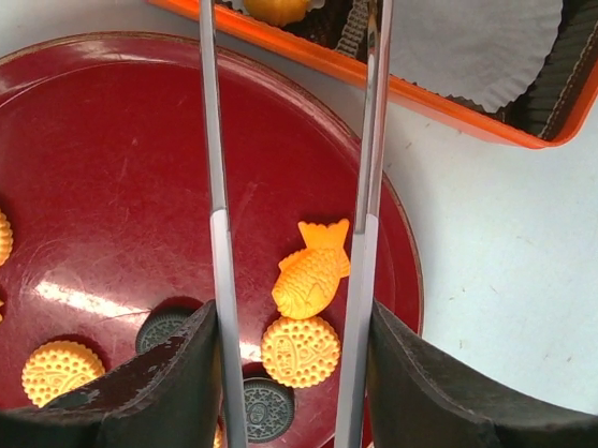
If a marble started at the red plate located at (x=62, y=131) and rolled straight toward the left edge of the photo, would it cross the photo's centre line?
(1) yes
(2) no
2
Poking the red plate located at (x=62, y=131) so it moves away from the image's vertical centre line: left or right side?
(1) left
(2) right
2
